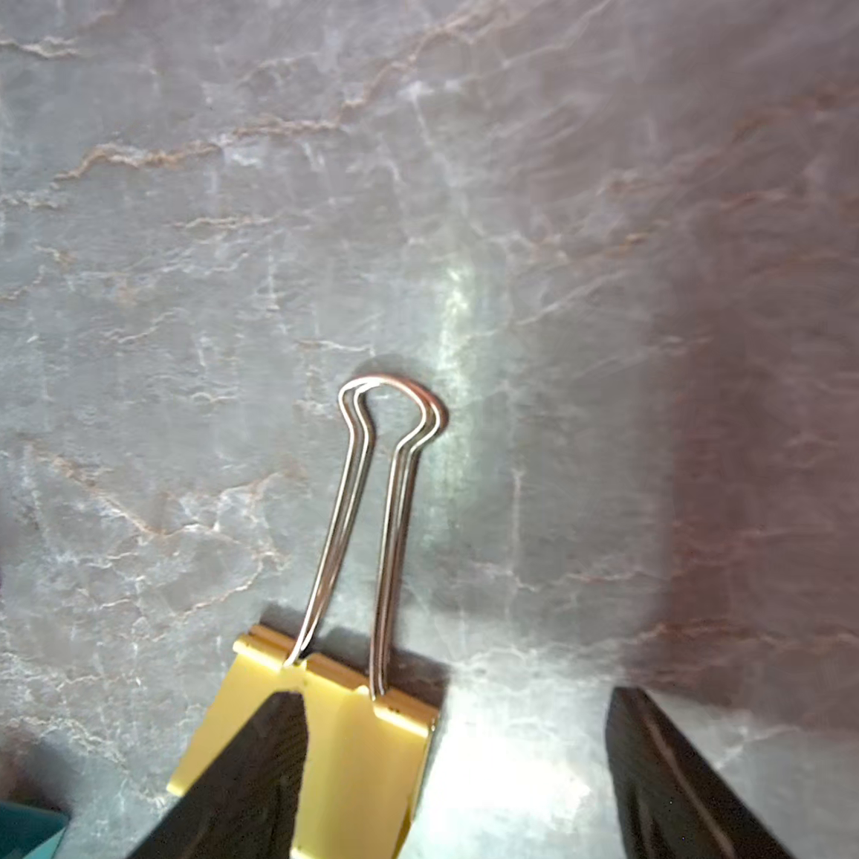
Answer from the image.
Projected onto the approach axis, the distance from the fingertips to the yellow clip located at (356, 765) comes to 6 mm.
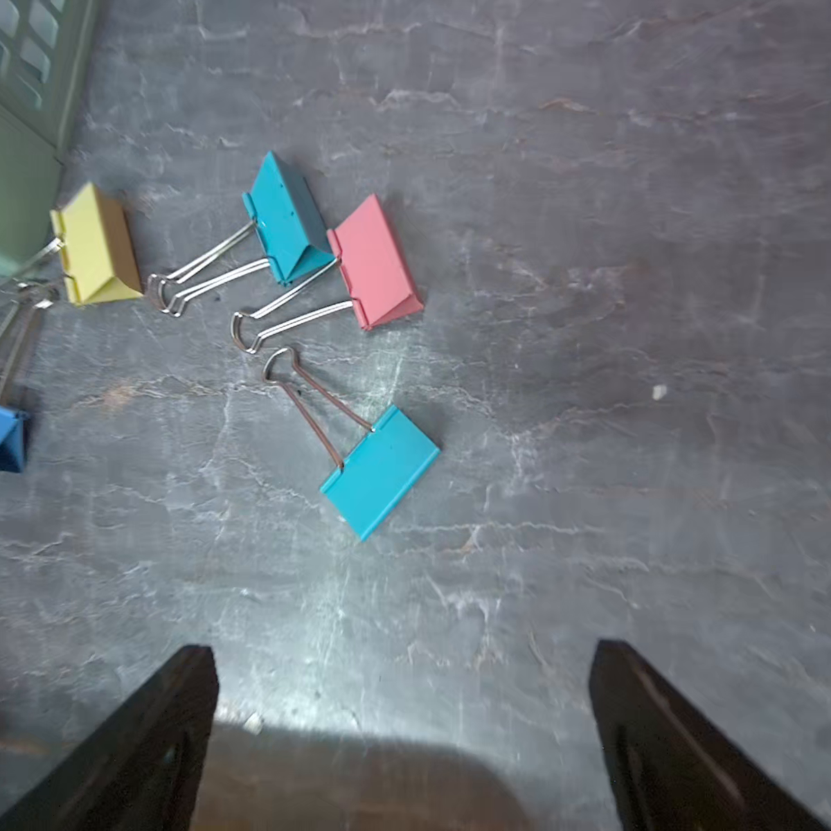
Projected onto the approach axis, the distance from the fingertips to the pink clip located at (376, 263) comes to 169 mm.
